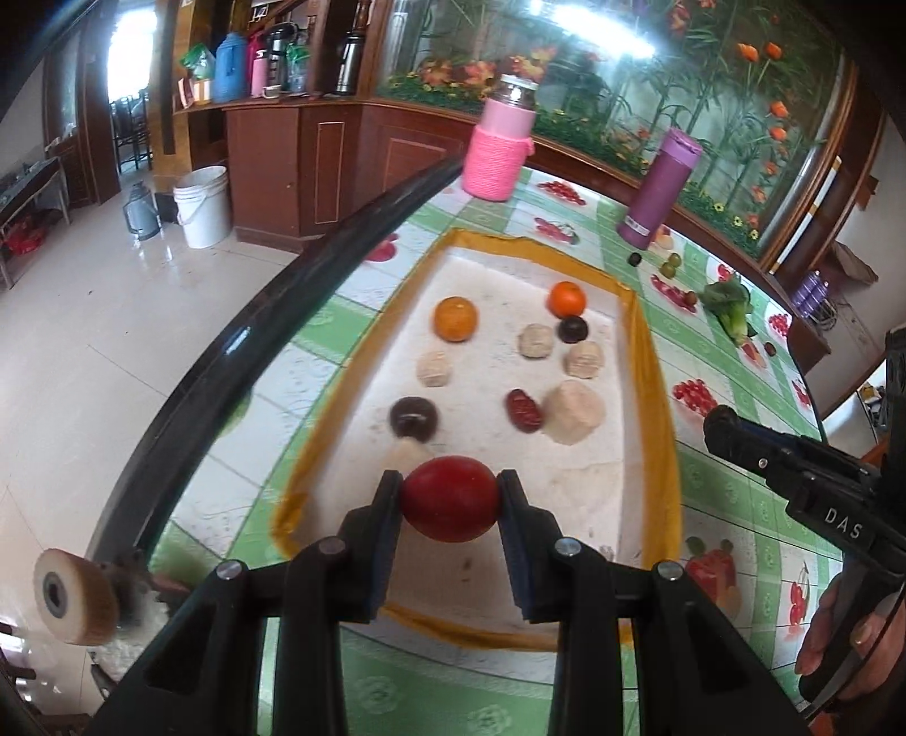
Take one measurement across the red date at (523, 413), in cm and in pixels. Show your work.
Real span ≈ 3.0 cm
Edge pixels: (507, 393), (537, 429)
Apparent span = √((537 − 507)² + (429 − 393)²) = 47 px
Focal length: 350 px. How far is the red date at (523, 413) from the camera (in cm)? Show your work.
Distance from the camera = focal length × real span / apparent span = 350 × 3.0 / 47 = 22.3 cm
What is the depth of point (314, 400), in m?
0.20
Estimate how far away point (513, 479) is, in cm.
10.8
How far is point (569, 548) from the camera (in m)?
0.07
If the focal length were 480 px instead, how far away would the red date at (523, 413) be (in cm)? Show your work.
Distance from the camera = focal length × real span / apparent span = 480 × 3.0 / 47 = 30.6 cm
